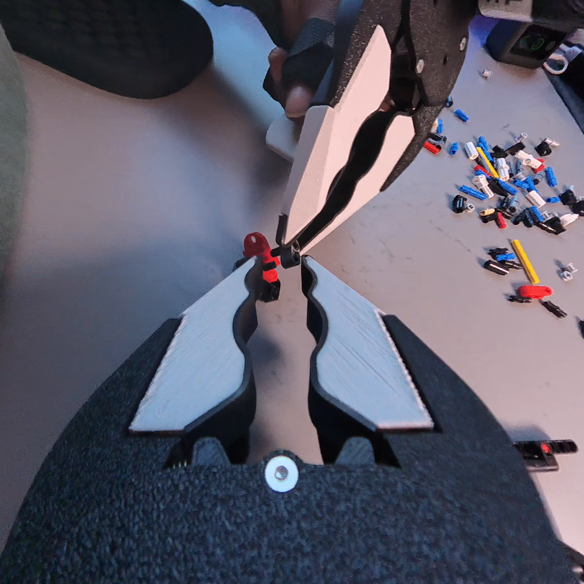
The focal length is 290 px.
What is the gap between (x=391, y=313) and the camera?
19.7cm

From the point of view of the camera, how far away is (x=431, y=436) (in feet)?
0.207

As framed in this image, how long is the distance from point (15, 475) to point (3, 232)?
12.5cm

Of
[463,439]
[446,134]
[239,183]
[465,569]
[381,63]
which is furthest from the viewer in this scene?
[446,134]

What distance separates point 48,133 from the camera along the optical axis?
0.622ft

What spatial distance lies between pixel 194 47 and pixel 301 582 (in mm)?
326

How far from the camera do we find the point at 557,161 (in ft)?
1.038

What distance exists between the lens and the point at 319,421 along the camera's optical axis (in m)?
0.076

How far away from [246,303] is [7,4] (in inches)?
11.91

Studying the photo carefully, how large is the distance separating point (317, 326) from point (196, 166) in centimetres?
16.5

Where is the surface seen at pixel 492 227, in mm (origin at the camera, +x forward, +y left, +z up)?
(252, -172, 56)

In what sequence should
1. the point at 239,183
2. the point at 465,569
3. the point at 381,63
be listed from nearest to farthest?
the point at 465,569, the point at 381,63, the point at 239,183

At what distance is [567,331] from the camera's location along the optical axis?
22.5cm

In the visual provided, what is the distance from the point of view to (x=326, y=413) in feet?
0.238

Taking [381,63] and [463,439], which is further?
[381,63]

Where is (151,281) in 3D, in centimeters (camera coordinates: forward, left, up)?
(16.8, 8.3, 0.7)

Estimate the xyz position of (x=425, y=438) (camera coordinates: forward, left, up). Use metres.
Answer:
(0.063, -0.028, -0.031)

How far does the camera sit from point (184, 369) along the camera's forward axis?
76 millimetres

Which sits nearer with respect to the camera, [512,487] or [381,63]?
[512,487]

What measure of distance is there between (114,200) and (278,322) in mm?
132

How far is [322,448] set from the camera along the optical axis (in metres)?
0.154

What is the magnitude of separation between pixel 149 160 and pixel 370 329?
0.644ft
